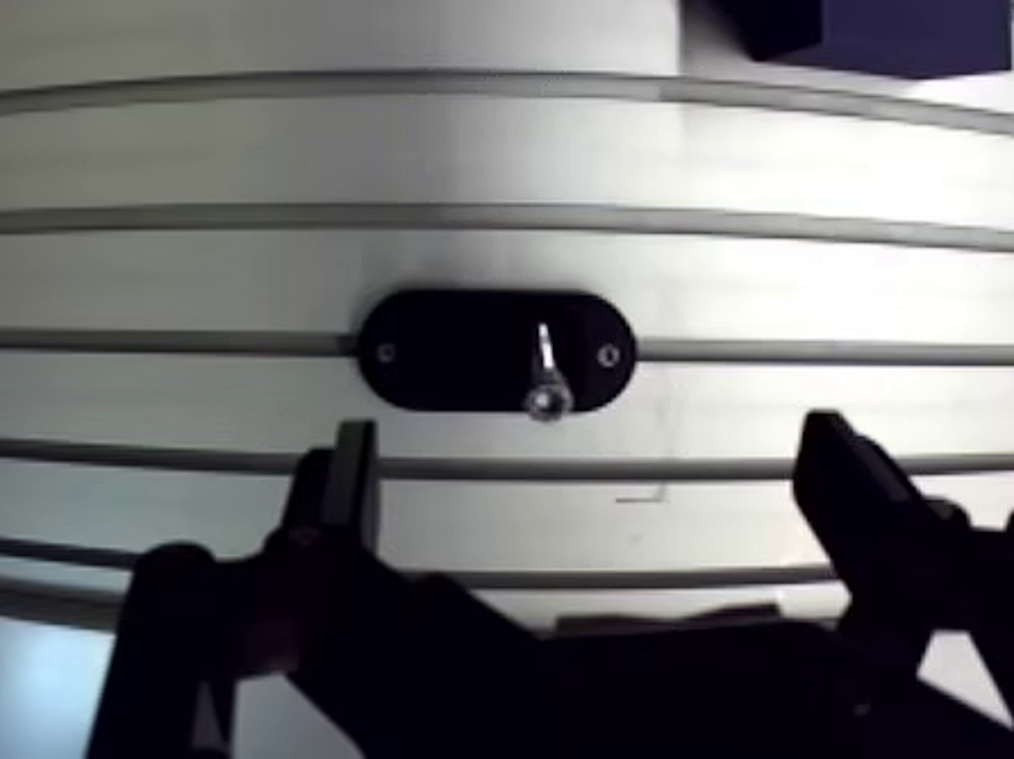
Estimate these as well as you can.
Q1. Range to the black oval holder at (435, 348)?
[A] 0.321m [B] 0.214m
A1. A

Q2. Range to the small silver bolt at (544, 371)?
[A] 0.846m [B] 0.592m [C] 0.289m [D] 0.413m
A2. C

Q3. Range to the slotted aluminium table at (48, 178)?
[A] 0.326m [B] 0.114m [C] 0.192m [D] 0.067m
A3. A

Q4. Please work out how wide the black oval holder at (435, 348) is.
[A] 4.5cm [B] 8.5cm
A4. A

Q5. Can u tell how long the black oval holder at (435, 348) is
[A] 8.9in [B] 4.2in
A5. B

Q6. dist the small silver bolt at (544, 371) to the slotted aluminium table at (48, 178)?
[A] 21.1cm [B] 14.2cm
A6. A

